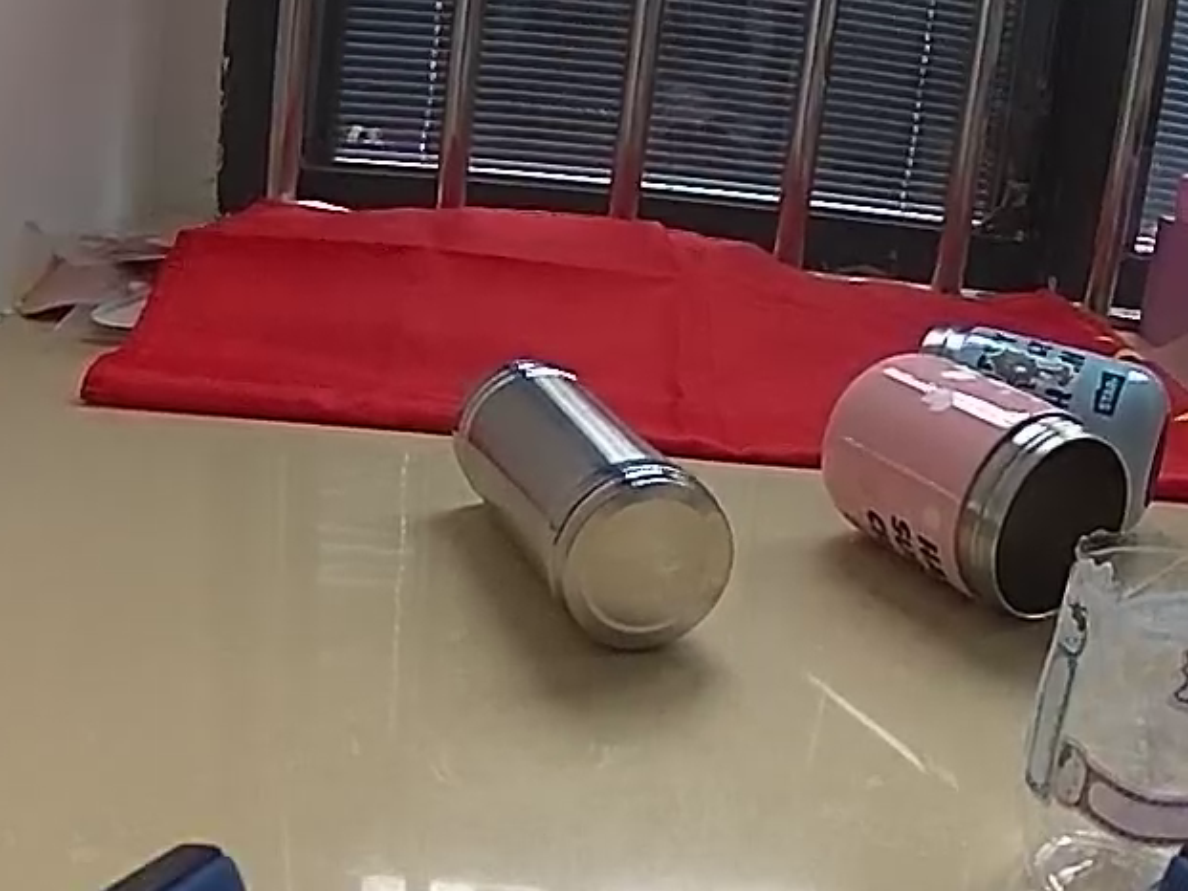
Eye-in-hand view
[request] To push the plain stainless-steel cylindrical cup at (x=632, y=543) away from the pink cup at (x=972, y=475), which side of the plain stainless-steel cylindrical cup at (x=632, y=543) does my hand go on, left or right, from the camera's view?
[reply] right
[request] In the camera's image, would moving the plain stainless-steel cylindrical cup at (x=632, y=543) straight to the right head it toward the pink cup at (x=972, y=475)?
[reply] yes
